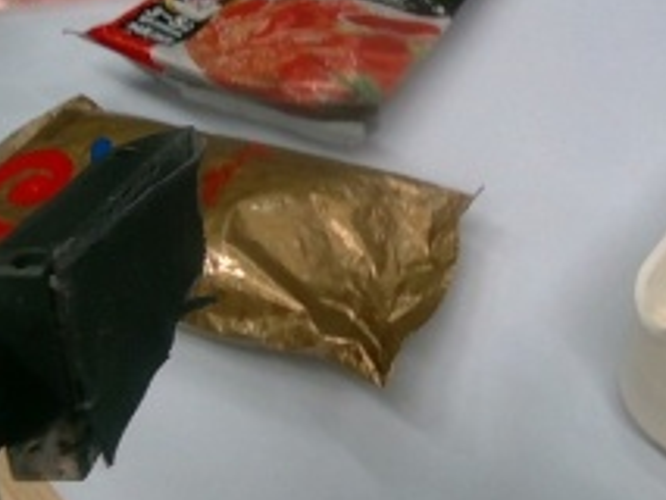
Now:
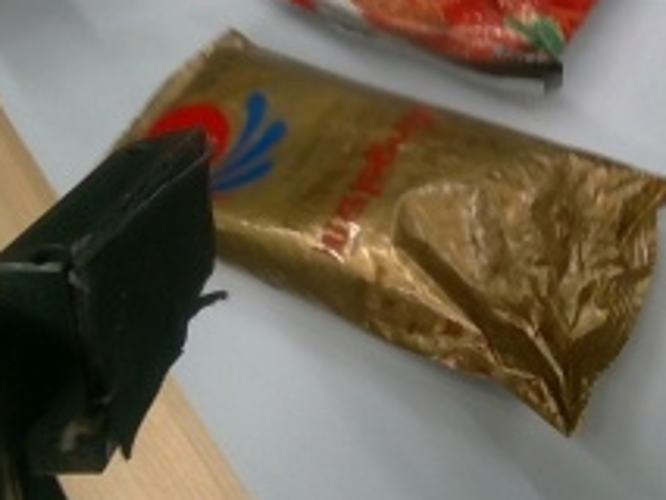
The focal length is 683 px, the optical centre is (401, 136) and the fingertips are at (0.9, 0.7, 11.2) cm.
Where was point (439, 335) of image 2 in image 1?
[267, 317]
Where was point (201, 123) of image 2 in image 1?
[46, 163]
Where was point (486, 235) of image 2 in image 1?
[312, 237]
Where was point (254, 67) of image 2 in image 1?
[101, 120]
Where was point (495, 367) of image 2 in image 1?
[318, 337]
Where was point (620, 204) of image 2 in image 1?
[429, 214]
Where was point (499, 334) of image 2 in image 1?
[322, 314]
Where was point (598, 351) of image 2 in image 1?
[410, 322]
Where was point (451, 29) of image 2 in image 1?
[283, 83]
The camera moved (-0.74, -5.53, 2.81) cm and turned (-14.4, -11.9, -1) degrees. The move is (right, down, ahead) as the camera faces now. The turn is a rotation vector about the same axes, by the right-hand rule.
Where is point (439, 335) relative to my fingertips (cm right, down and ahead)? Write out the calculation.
Same point in image 1: (267, 317)
Lens distortion: small
Without the rotation = (267, 317) rotated by (14.4, 11.9, 1) degrees = (412, 138)
Parallax in y = 138 − 335 = -197 px
Pixels from centre = 138 − 136 = 2 px
Depth = (focal length × move down − pixels from centre × move ahead) ÷ parallax = (683 × (-5.53) − 2 × 2.81) ÷ (-197) = (-3776.99 − 5.62) ÷ (-197) = -3782.61 ÷ (-197) = 19.2 cm
Right of the camera = (x − centre x) × depth ÷ focal length = (439 − 401) × 19.2 ÷ 683 = 1.1 cm
Down from the camera = (y − centre y) × depth ÷ focal length = (335 − 136) × 19.2 ÷ 683 = 5.6 cm
From the fingertips = (right, down, depth) − fingertips = (1.1, 5.6, 19.2) − (0.9, 0.7, 11.2) = (0.2, 4.9, 8.0) cm
Would closing now pinch that exact spot? no
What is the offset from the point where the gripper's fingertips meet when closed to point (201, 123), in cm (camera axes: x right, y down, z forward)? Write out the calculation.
Same point in image 1: (46, 163)
Lens distortion: small
Without the rotation = (46, 163) rotated by (14.4, 11.9, 1) degrees = (207, -11)
Parallax in y = -11 − 123 = -134 px
Pixels from centre = -11 − 136 = -147 px
Depth = (focal length × move down − pixels from centre × move ahead) ÷ parallax = (683 × (-5.53) − (-147) × 2.81) ÷ (-134) = (-3776.99 − (-413.07)) ÷ (-134) = -3363.92 ÷ (-134) = 25.1 cm
Right of the camera = (x − centre x) × depth ÷ focal length = (201 − 401) × 25.1 ÷ 683 = -7.3 cm
Down from the camera = (y − centre y) × depth ÷ focal length = (123 − 136) × 25.1 ÷ 683 = -0.5 cm
From the fingertips = (right, down, depth) − fingertips = (-7.3, -0.5, 25.1) − (0.9, 0.7, 11.2) = (-8.2, -1.2, 13.9) cm
Would closing now pinch that exact spot? no
